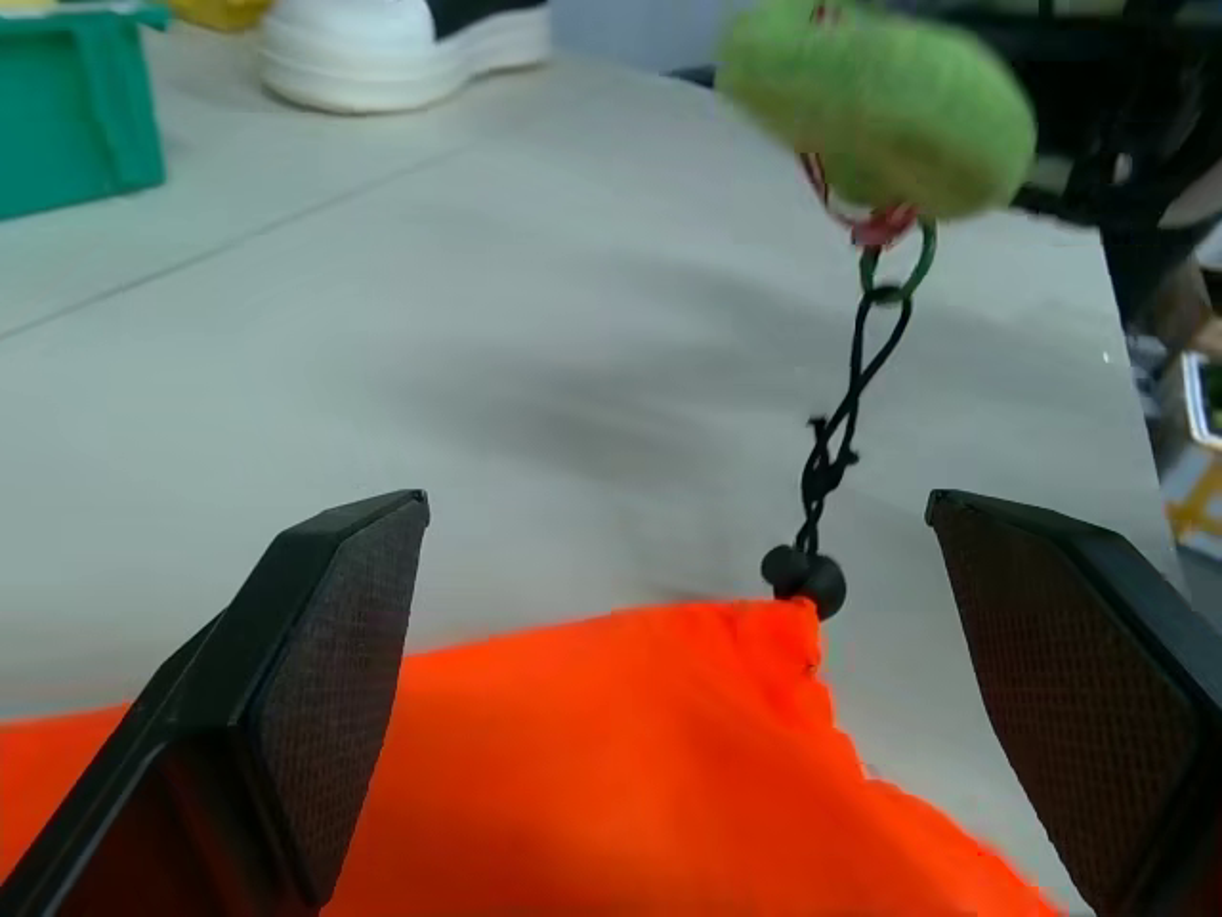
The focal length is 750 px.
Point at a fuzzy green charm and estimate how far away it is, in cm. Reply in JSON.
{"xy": [913, 115], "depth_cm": 11.2}
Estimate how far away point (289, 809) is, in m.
0.062
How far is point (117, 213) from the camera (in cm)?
32.5
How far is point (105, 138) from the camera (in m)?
0.314
